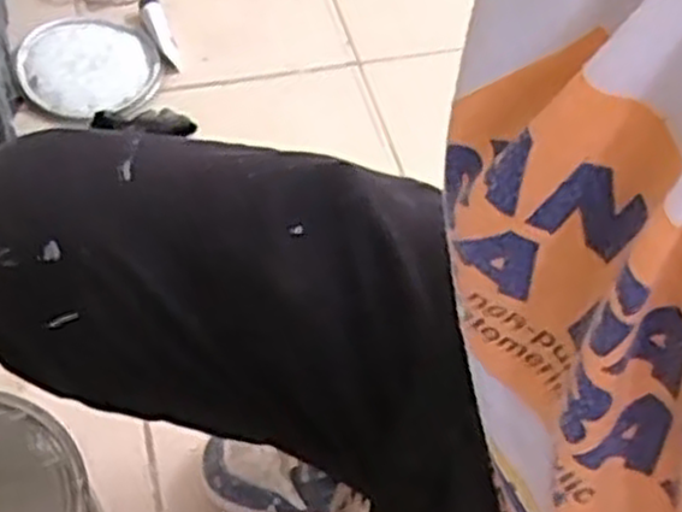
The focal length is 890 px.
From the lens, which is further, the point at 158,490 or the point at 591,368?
the point at 158,490

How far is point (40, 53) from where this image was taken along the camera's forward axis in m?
1.035

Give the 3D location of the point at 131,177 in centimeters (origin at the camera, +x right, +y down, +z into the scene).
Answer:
(-10.3, -3.8, 44.3)

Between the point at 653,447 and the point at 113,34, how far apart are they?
37.17 inches

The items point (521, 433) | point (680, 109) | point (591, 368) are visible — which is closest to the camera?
point (680, 109)

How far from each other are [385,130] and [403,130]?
2.4 cm

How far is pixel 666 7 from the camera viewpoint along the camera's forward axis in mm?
201

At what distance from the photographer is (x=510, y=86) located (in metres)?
0.248

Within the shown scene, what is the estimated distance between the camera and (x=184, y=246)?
1.421 feet

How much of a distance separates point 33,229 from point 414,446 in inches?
8.47

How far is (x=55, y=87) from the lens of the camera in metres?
1.009

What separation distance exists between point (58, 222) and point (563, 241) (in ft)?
0.853

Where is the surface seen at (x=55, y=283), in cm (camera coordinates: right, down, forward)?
(-13.5, 1.3, 42.4)

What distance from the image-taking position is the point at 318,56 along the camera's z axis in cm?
108.1

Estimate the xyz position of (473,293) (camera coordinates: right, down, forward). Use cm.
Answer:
(4.3, 1.2, 29.1)

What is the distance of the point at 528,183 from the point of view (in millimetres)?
243

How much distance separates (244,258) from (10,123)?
0.641 meters

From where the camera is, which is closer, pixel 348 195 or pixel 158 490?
pixel 348 195

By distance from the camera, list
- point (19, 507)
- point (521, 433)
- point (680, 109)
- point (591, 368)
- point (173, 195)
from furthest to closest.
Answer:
point (19, 507)
point (173, 195)
point (521, 433)
point (591, 368)
point (680, 109)

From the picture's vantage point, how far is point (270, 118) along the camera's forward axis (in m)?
1.063

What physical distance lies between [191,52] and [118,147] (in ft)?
2.038

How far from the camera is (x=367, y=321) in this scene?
0.446 m
